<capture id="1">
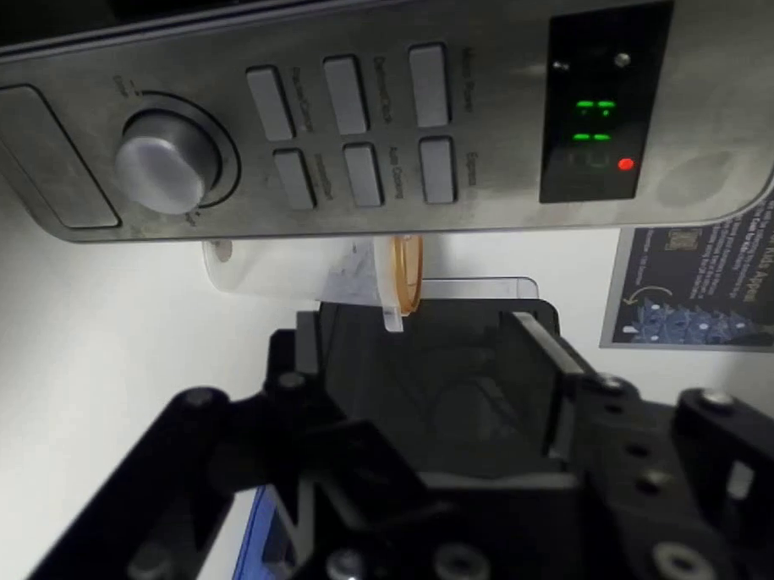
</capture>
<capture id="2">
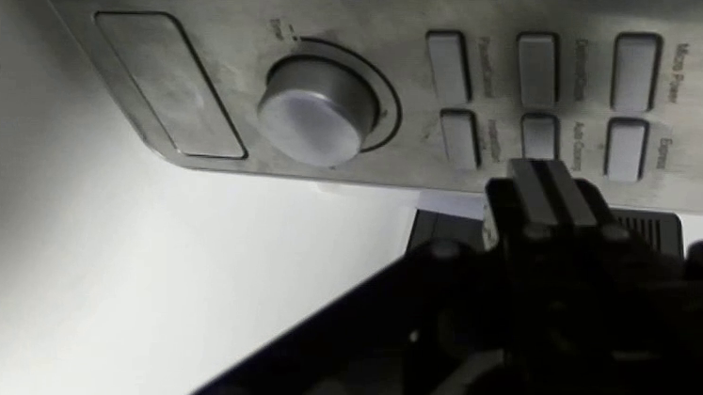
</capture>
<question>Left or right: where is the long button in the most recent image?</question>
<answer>right</answer>
